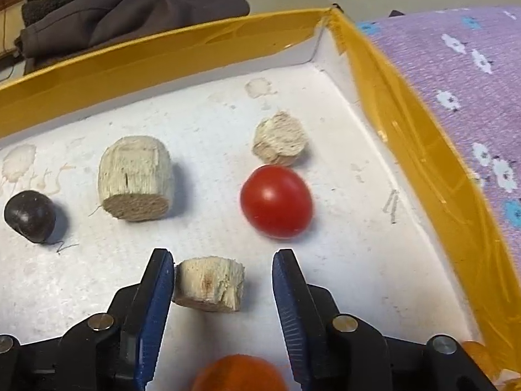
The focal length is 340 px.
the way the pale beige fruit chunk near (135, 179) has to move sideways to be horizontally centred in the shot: right.
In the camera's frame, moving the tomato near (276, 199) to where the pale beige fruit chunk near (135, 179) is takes 5.6 cm left, 0.8 cm up and 0.2 cm back.
